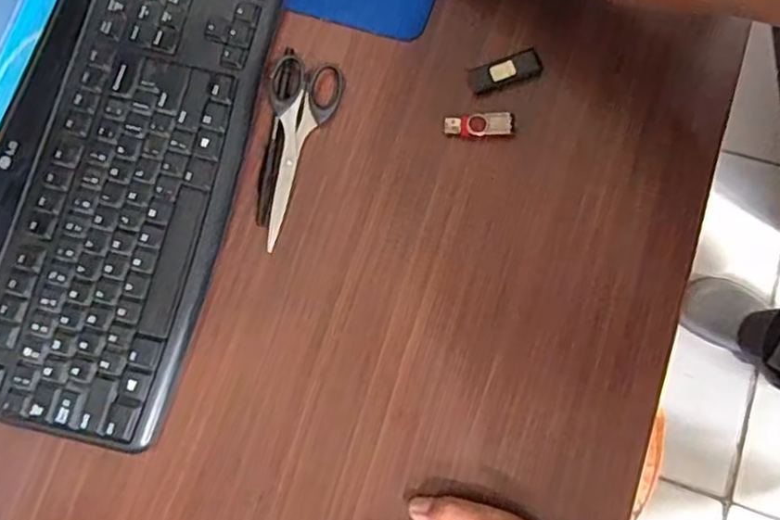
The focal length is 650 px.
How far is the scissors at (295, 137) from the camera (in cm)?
51.5
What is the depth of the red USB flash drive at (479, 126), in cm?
50.5
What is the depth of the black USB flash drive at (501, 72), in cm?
51.4
